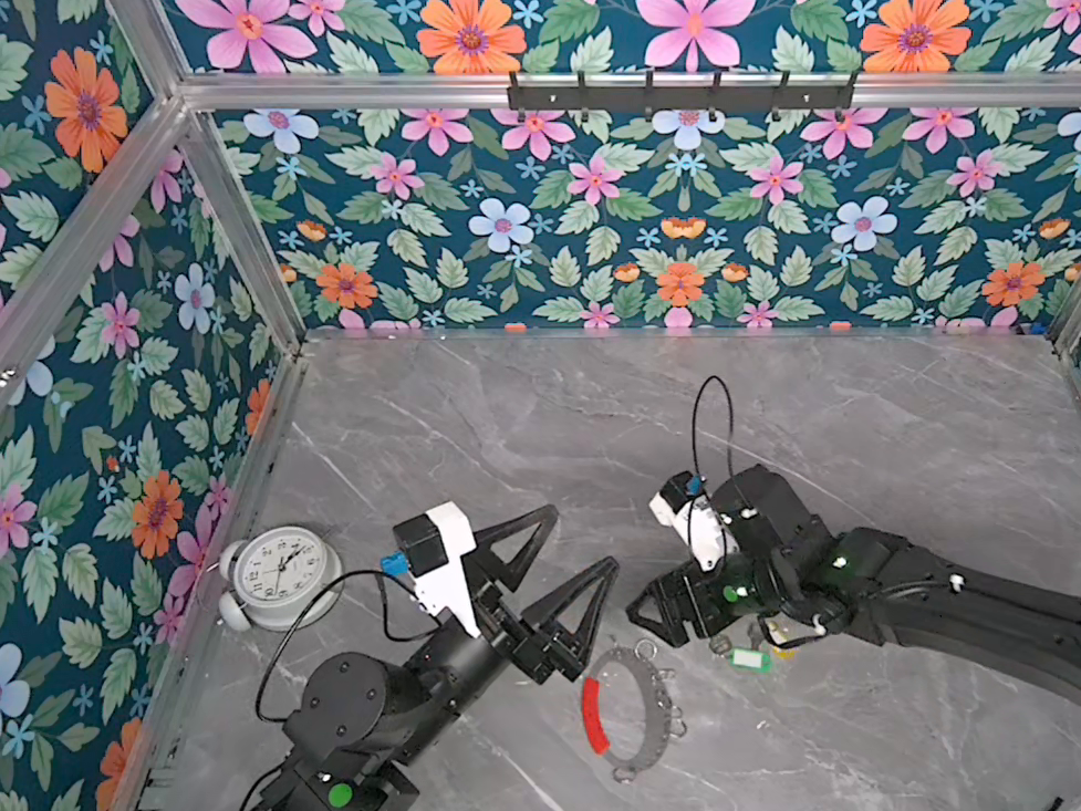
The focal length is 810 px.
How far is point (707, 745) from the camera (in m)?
0.86
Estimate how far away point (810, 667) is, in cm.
90.8
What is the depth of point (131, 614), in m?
0.91
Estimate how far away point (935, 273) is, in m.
1.19
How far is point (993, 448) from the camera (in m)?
1.10
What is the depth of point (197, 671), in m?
0.92
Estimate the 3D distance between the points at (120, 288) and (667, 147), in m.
0.65
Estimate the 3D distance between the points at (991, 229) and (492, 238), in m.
0.70
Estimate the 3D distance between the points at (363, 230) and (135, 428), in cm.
38.8
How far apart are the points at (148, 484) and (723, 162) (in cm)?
79.9
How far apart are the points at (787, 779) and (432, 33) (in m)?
0.89
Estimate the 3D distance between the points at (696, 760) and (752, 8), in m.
0.81
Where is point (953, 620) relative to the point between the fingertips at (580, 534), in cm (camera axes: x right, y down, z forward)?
26.1, 4.6, -8.0
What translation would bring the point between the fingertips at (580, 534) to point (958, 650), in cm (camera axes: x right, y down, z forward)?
27.0, 7.0, -6.7
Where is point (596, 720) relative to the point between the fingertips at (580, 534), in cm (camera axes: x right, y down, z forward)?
0.1, 23.7, 23.7
